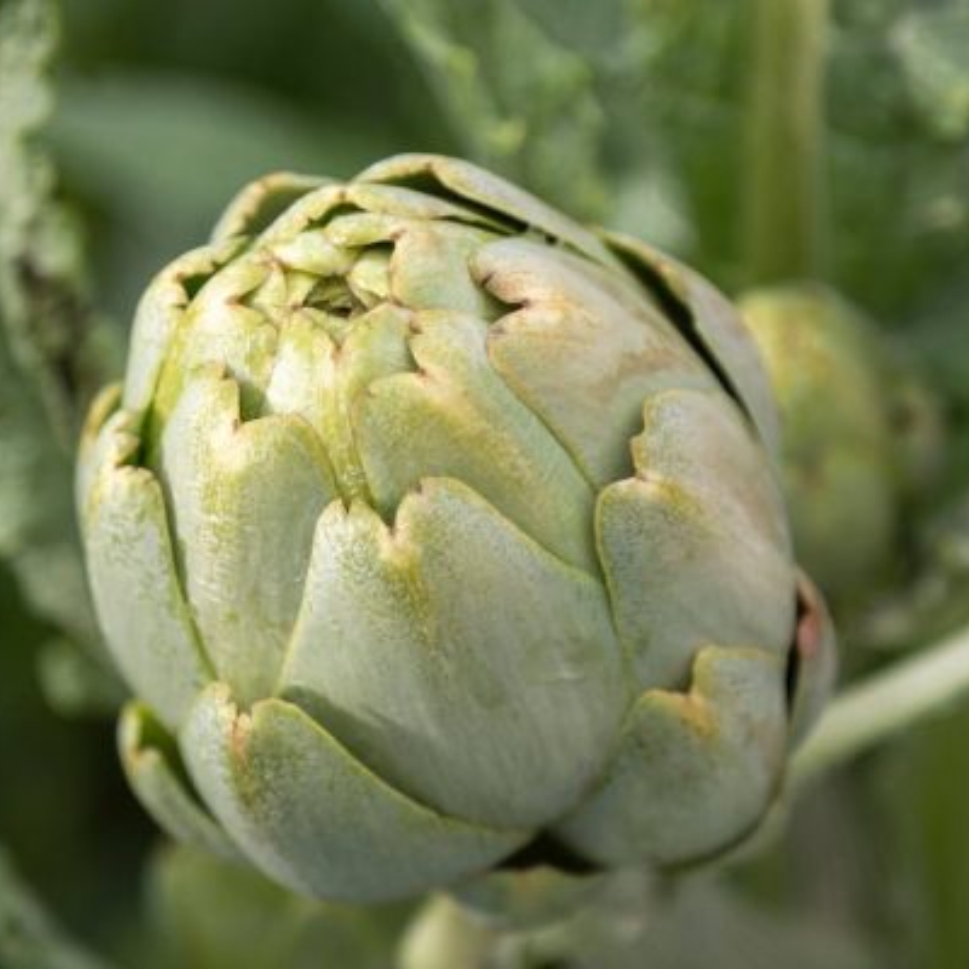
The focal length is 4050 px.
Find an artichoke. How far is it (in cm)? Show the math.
Position in the image: (442, 541)
Edge pixels: (165, 272), (747, 832)
Apparent span = sqrt((747 - 165)^2 + (832 - 272)^2) = 808 px
Physical span: about 9.5 cm
Distance = focal length * physical span / apparent span = 4050 * 9.5 / 808 = 47.6 cm
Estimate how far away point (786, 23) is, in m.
0.591
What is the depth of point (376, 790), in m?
0.477
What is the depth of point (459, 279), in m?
0.477
